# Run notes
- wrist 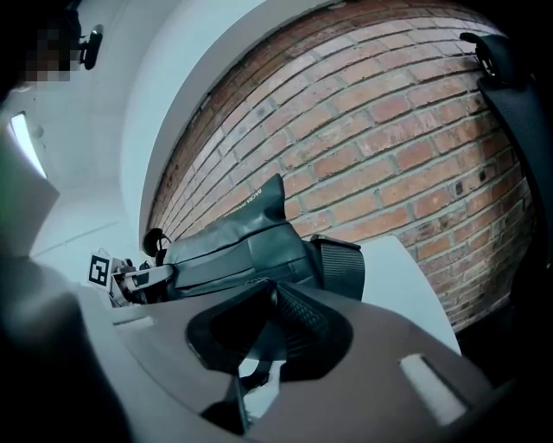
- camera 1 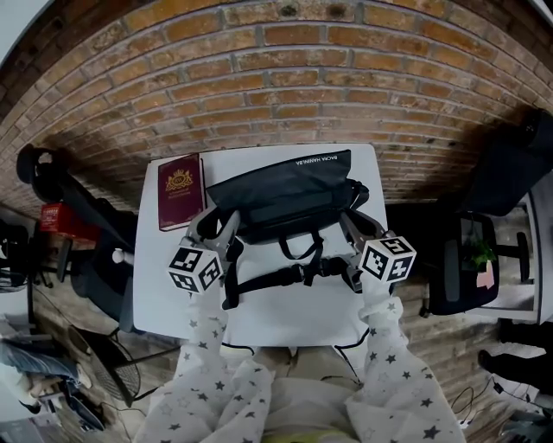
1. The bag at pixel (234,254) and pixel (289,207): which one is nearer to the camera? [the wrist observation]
the bag at pixel (234,254)
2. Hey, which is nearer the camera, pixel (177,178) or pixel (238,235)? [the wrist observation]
pixel (238,235)
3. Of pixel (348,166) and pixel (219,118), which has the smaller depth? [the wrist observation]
pixel (348,166)
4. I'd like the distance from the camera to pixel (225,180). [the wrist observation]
44.2 cm
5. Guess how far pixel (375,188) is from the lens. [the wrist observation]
25.4 cm
